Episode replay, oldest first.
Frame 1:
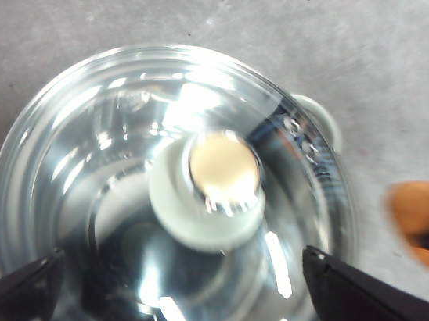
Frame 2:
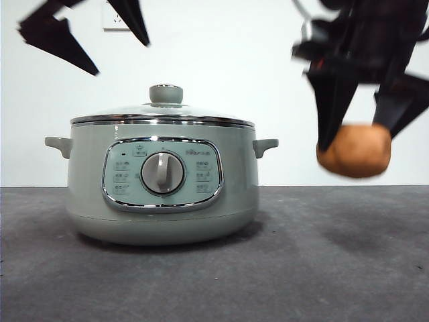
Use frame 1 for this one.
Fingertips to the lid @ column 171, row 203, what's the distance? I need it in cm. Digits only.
6.1

